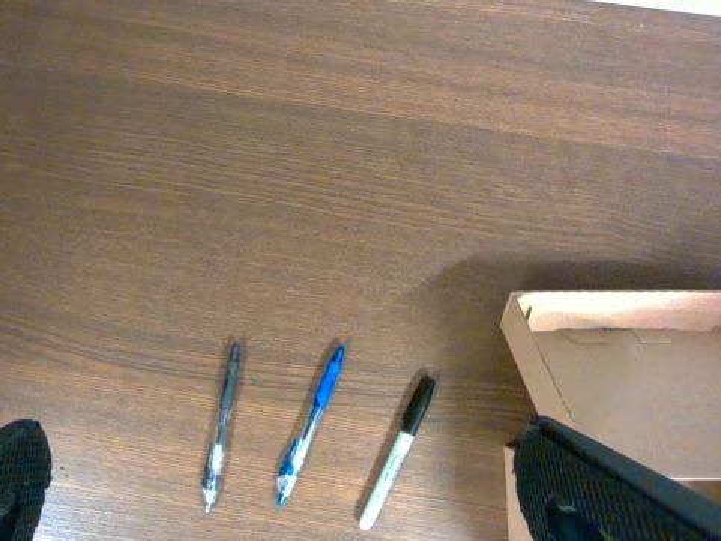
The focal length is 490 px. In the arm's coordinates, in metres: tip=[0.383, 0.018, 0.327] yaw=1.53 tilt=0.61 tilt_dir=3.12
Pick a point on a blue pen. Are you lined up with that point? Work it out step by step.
Blue pen: pixel (292, 466)
Where the gripper would land if it went straight down: (290, 369)
Offset right in the image ≈ 0.002 m
Offset up in the image ≈ -0.080 m
Image right, in the arm's axes = (cos(yaw), sin(yaw)) = (cos(1.53), sin(1.53)) = (0.041, 0.999)
Image up, in the arm's axes = (-sin(yaw), cos(yaw)) = (-0.999, 0.041)
Move = offset right × image right + offset up × image up = 0.002 × (0.041, 0.999) + (-0.080) × (-0.999, 0.041) = (0.080, -0.001) m
Target = tip + move = (0.383, 0.018) + (0.080, -0.001) = (0.463, 0.017) m
Distance to move = √(0.080² + (-0.001)²) = 0.080 m
Lined up (within 0.02 m)? 0.080 ≥ 0.02, so no
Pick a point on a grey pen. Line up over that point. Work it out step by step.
Grey pen: pixel (215, 459)
Where the gripper would land if it went straight down: (290, 369)
Offset right in the image ≈ -0.063 m
Offset up in the image ≈ -0.076 m
Image right, in the arm's axes = (cos(yaw), sin(yaw)) = (cos(1.53), sin(1.53)) = (0.041, 0.999)
Image up, in the arm's axes = (-sin(yaw), cos(yaw)) = (-0.999, 0.041)
Move = offset right × image right + offset up × image up = -0.063 × (0.041, 0.999) + (-0.076) × (-0.999, 0.041) = (0.073, -0.066) m
Target = tip + move = (0.383, 0.018) + (0.073, -0.066) = (0.456, -0.048) m
Distance to move = √(0.073² + (-0.066)²) = 0.098 m
Lined up before the move (within 0.02 m)? 0.098 ≥ 0.02, so no
